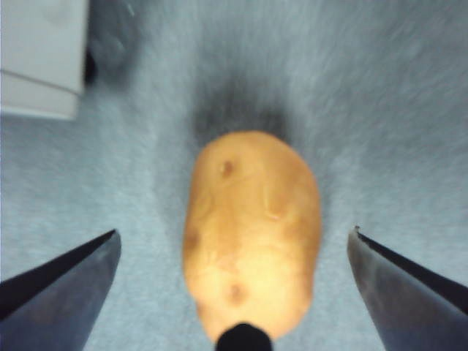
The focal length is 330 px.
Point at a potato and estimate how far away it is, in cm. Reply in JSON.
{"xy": [252, 233], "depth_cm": 12.6}
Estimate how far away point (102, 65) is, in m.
0.19
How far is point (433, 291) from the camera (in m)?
0.09
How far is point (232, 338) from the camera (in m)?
0.09
